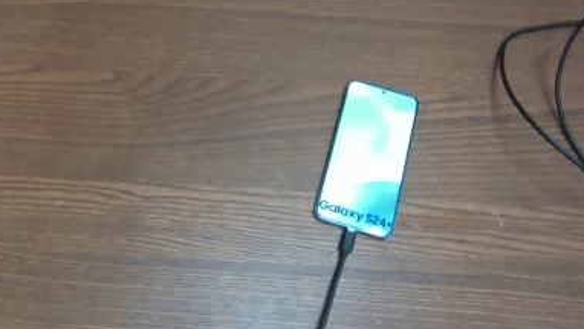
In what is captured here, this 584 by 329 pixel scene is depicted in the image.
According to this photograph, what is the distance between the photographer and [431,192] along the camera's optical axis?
512mm

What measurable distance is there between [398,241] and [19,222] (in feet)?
1.170

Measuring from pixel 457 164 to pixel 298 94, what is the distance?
0.176 meters

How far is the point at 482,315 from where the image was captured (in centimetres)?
47.1

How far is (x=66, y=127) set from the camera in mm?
472

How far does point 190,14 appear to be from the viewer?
21.61 inches

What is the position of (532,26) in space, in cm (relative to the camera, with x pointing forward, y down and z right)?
(61.7, -15.4, 26.9)

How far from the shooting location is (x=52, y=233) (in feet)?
1.408

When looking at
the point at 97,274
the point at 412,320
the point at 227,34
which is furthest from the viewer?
the point at 227,34

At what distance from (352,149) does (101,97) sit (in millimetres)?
258

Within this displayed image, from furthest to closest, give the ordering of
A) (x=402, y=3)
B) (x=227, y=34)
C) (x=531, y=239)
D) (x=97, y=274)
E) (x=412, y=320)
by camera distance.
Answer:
(x=402, y=3), (x=227, y=34), (x=531, y=239), (x=412, y=320), (x=97, y=274)

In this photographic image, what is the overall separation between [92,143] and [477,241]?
38.6 centimetres

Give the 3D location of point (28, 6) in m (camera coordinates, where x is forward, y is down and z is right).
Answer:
(0.519, -0.172, -0.285)

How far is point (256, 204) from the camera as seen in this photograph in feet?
1.558

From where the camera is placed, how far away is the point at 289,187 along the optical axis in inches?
19.22

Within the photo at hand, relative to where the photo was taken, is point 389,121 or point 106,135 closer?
point 106,135

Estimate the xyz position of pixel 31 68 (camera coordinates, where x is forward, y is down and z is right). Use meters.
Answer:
(0.491, -0.100, -0.269)

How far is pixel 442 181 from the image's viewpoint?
1.703 ft

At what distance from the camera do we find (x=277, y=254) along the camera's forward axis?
459mm

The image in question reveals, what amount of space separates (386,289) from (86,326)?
0.893 feet

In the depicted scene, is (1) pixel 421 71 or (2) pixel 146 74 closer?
(2) pixel 146 74

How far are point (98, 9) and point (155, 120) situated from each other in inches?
5.88

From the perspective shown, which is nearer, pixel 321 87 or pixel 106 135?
pixel 106 135
